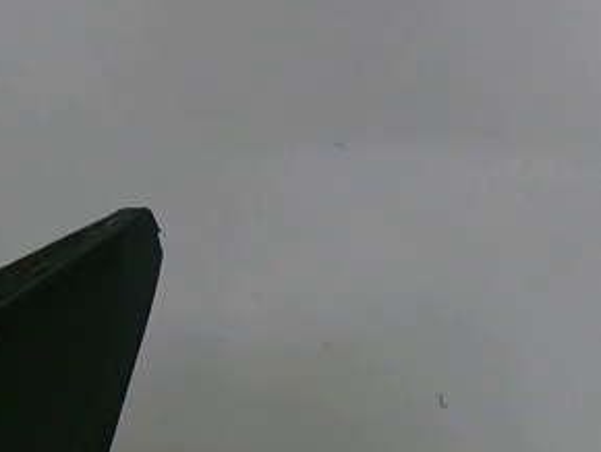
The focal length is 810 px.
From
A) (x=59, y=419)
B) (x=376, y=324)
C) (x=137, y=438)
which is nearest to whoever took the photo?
(x=59, y=419)

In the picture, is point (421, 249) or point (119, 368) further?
point (421, 249)

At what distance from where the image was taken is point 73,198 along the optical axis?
0.328 meters

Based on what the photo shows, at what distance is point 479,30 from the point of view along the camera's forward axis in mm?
280

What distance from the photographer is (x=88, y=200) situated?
0.326 metres

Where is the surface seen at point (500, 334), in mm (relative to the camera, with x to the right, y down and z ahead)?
(70, 38, 282)

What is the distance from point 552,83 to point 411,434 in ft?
0.438

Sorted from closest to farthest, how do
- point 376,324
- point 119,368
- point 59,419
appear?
point 59,419 < point 119,368 < point 376,324

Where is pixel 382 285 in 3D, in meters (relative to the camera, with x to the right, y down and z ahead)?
(0.030, 0.021, 0.294)

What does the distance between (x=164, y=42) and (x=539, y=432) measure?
198 mm

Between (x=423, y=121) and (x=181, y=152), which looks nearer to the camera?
(x=423, y=121)

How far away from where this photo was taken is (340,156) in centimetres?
29.6

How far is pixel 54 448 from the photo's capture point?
12.2cm

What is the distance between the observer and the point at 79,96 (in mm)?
326

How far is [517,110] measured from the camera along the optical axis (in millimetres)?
277

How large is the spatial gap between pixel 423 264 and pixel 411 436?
0.200 ft

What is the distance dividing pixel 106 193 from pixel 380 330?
11.7 centimetres

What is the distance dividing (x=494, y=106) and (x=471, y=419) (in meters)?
0.110

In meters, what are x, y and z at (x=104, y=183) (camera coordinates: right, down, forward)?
(-0.074, -0.017, 0.324)

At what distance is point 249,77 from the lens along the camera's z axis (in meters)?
0.305

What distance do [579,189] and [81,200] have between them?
187 mm

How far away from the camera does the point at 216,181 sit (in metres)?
0.311

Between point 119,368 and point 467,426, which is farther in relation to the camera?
point 467,426
